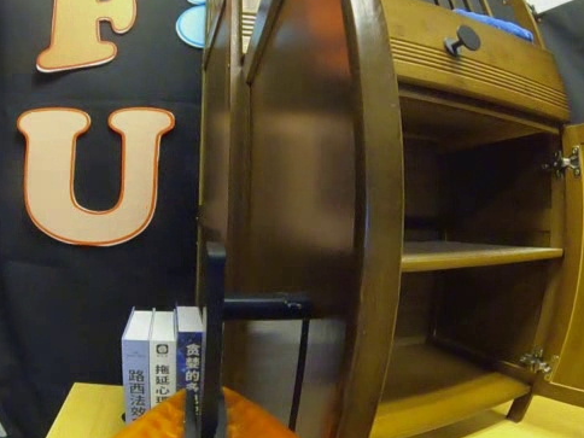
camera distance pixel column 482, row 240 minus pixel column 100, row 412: 16.7 cm
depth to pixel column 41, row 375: 71.3 cm
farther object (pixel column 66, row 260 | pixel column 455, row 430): pixel column 66, row 260
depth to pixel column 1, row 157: 63.2 cm
